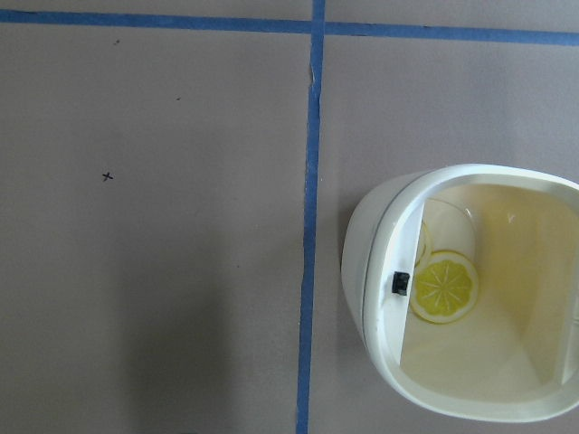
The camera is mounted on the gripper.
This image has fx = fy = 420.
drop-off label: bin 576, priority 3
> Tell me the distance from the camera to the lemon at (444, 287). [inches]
13.7 in
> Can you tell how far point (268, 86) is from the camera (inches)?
13.3 in
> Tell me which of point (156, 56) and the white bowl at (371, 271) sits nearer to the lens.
The white bowl at (371, 271)
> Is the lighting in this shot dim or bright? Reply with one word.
Dim
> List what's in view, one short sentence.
A white container with yellow lemon slices inside, on a grey surface marked with blue tape lines.
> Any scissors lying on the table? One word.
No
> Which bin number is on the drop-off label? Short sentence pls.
The drop-off label says bin 576.
